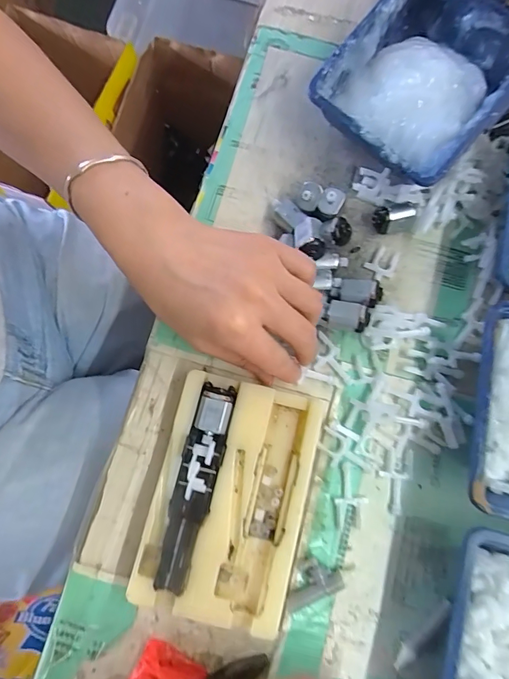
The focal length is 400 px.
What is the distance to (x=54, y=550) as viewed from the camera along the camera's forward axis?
0.292 m

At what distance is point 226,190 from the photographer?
299mm

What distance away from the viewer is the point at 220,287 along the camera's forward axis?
21.1 centimetres

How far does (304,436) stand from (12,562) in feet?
0.774

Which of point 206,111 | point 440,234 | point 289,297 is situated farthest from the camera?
point 206,111

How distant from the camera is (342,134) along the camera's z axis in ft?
0.991

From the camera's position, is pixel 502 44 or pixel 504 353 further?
pixel 502 44

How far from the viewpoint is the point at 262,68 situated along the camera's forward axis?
318 mm

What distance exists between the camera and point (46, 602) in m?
0.680

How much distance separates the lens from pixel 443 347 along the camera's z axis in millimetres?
272

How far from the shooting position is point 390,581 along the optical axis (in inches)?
9.87

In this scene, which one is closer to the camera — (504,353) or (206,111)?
(504,353)

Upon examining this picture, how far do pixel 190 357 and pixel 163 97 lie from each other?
0.689 meters

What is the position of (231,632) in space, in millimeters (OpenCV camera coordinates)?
(-14, 181, 248)

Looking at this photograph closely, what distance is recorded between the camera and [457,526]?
25.8cm

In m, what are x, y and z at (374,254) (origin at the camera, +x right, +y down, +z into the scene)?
(0.087, -0.062, 0.291)

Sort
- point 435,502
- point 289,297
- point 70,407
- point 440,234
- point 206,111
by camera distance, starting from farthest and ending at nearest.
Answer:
1. point 206,111
2. point 70,407
3. point 440,234
4. point 435,502
5. point 289,297

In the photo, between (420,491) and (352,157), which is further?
(352,157)

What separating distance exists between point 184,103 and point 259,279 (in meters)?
0.700

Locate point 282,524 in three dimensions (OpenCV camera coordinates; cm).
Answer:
(1.7, 11.1, 24.0)

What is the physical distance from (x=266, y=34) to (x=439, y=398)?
0.315m

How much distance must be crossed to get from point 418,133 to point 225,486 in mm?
265

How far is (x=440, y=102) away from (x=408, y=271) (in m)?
0.110
